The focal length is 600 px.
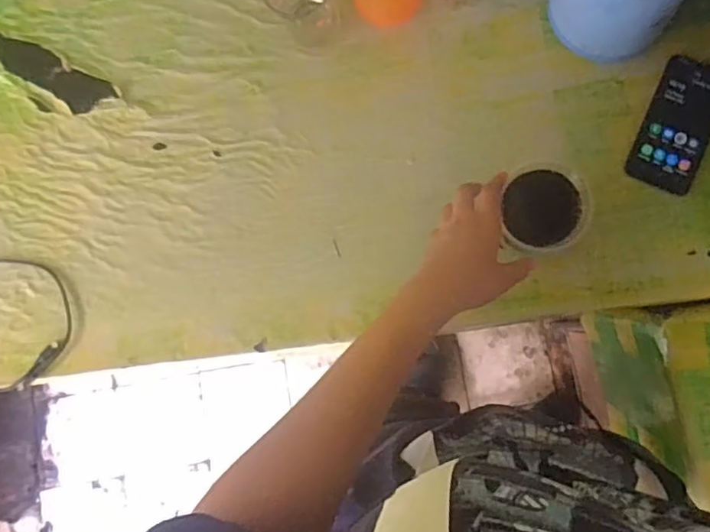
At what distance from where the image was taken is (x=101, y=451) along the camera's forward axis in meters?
1.51

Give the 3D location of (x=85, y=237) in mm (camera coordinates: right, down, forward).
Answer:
(-314, -36, 735)

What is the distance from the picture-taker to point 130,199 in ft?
2.41

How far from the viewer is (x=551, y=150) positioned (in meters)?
0.66

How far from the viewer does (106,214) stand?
73.6 cm

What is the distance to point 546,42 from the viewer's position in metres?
0.69

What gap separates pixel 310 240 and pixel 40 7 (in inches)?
18.06

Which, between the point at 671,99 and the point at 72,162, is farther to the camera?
the point at 72,162

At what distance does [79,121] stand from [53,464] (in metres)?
1.08

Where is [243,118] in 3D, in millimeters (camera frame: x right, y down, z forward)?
(-131, -179, 724)

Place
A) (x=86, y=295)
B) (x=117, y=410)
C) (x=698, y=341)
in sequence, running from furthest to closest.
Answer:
(x=117, y=410) → (x=86, y=295) → (x=698, y=341)

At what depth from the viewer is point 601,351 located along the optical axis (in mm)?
886

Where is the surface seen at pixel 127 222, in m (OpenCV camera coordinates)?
(-0.265, -0.053, 0.732)

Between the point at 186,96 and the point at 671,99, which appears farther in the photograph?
the point at 186,96

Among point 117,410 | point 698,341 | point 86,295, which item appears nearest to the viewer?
point 698,341

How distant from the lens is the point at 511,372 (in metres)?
1.38

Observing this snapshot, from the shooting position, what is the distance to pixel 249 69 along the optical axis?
0.73 meters

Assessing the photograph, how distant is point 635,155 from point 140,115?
0.58 m

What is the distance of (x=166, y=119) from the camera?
29.01 inches

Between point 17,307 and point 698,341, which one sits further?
point 17,307

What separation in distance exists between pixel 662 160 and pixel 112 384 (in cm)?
134.0

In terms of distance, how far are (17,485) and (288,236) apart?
1.23 m

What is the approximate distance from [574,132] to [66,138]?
1.987ft
